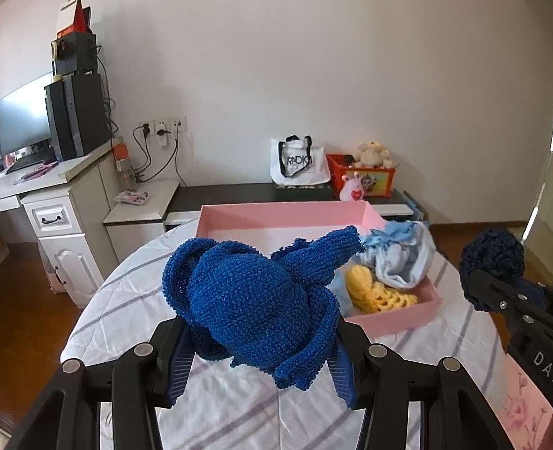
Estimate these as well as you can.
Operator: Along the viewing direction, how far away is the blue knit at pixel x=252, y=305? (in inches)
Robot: About 3.1 in.
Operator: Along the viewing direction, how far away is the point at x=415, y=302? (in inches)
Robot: About 11.8 in.
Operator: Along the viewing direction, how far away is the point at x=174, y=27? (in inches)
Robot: About 39.7 in.
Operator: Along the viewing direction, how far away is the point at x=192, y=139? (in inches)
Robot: About 53.2 in.
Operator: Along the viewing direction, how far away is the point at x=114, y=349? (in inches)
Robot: About 10.1 in.
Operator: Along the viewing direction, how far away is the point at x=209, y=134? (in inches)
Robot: About 53.3 in.
